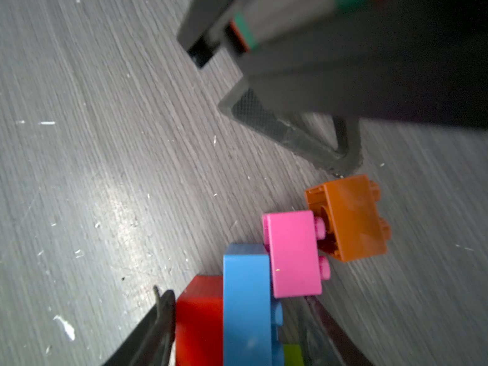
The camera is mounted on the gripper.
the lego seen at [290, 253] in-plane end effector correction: right 1.7 centimetres, then up 2.6 centimetres
